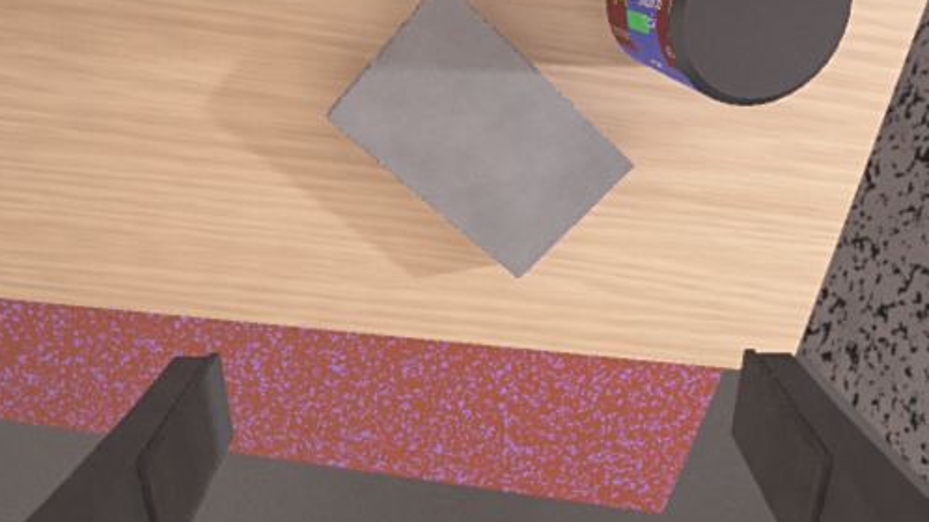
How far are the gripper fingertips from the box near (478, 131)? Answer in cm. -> 26.5 cm.
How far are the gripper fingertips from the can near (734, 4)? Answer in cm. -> 21.9 cm.
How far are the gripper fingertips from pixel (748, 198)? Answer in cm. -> 35.2 cm.
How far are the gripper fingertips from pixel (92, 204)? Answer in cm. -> 35.7 cm.
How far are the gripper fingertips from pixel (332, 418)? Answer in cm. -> 37.0 cm.
